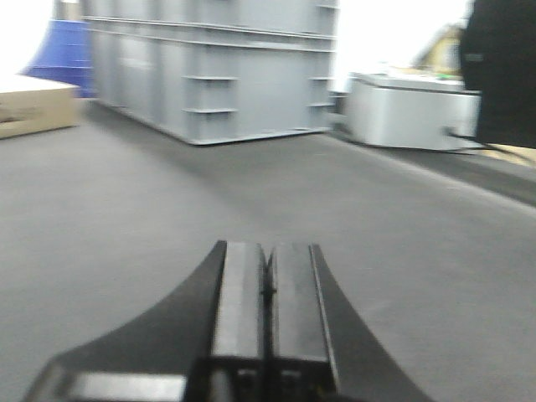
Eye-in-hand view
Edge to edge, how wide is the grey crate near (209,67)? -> about 22.0 centimetres
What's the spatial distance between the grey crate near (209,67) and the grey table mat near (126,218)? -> about 40.7 centimetres
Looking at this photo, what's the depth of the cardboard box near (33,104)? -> about 82.4 centimetres
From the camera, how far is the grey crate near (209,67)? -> about 79.9 centimetres
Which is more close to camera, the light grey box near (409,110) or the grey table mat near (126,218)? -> the grey table mat
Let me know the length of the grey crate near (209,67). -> about 62.4 centimetres
